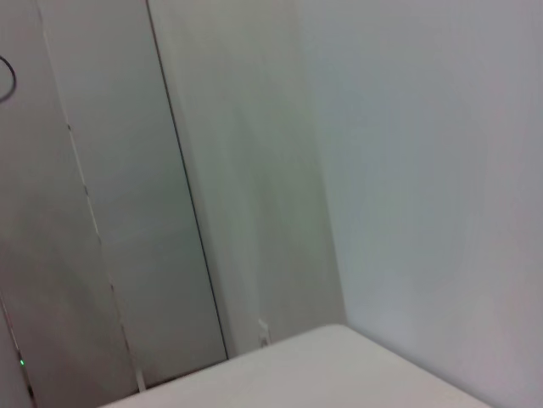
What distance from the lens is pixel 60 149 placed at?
75.99 inches

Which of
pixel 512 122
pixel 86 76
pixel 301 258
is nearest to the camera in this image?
pixel 512 122

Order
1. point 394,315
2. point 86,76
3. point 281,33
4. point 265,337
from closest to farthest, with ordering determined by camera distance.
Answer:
point 394,315 → point 281,33 → point 265,337 → point 86,76

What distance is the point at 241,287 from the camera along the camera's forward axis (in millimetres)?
1720

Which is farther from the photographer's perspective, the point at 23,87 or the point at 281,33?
the point at 23,87

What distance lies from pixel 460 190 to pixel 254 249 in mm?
1033

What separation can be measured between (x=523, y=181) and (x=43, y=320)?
1.953 metres

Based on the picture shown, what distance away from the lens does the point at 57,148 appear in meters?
1.927

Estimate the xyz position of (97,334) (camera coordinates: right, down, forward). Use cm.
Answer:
(-70.7, 50.9, 204.4)

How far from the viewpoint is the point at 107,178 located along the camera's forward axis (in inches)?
77.92

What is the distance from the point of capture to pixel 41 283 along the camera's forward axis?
6.453 feet

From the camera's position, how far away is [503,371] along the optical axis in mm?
509

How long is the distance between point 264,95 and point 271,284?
545 mm

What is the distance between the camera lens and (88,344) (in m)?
2.040

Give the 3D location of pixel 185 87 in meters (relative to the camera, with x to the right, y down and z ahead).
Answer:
(-0.314, -0.403, 1.760)

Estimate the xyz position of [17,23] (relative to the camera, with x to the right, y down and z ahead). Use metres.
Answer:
(-0.935, -0.654, 1.865)

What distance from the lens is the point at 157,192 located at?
6.646 ft

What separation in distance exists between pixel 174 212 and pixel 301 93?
116.0cm

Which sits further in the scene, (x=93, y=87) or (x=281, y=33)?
(x=93, y=87)

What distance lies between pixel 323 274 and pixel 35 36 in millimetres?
1457

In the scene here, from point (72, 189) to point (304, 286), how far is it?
1.131 m

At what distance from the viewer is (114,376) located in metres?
2.076

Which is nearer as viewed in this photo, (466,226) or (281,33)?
(466,226)
